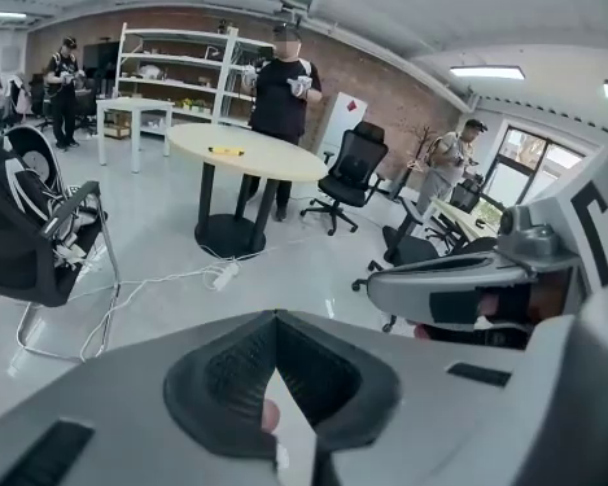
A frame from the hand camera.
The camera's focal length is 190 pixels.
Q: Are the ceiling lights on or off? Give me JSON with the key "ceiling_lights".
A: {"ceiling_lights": "on"}
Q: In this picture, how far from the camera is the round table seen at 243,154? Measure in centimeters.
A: 82 cm
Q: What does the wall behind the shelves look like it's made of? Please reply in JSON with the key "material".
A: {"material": "brick"}
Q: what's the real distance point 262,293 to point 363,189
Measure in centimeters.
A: 165 cm
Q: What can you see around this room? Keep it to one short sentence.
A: I can see three people, some tables, black office chairs, white shelves, a window and white cables on the floor.
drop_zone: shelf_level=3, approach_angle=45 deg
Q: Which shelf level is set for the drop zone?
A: The drop zone is set to shelf level 3.
